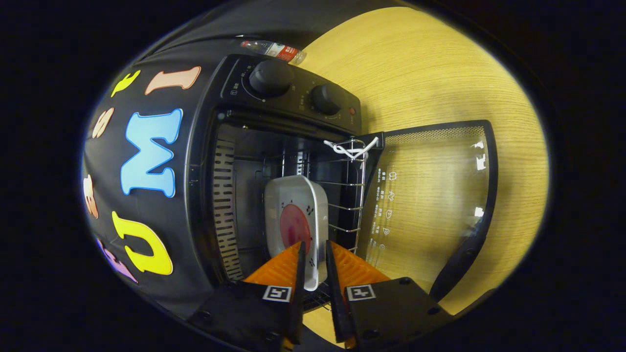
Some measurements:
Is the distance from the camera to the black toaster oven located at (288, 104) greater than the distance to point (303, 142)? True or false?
False

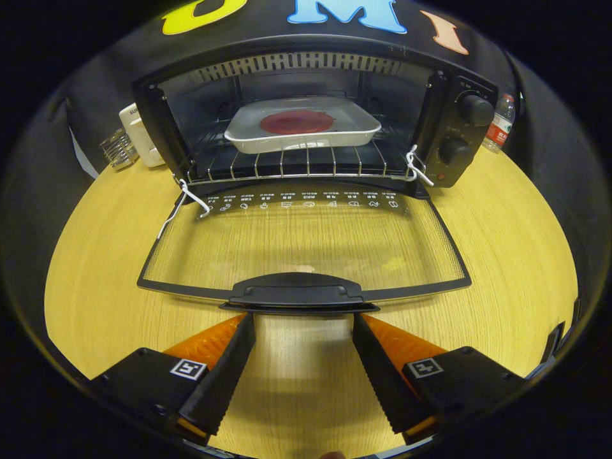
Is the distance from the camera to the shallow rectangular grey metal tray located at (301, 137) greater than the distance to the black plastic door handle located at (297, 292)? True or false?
True

